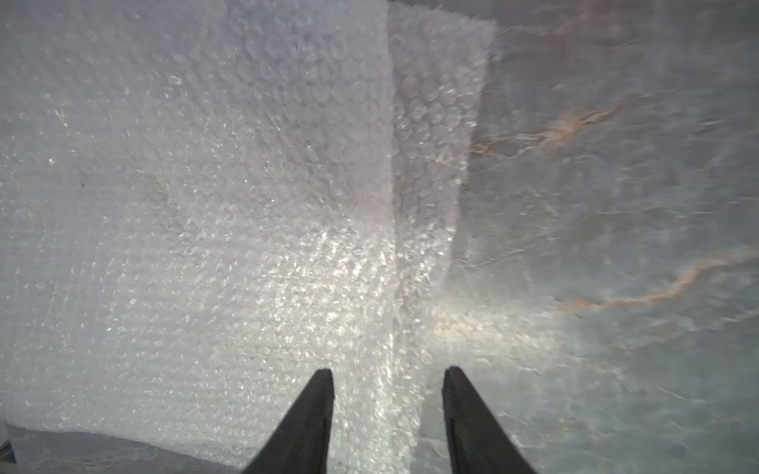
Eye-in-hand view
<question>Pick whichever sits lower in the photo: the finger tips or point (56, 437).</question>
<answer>Point (56, 437).</answer>
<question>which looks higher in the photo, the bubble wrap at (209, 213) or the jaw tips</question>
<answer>The bubble wrap at (209, 213).</answer>
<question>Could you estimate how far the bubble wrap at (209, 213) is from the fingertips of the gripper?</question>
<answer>Roughly 14 cm.</answer>
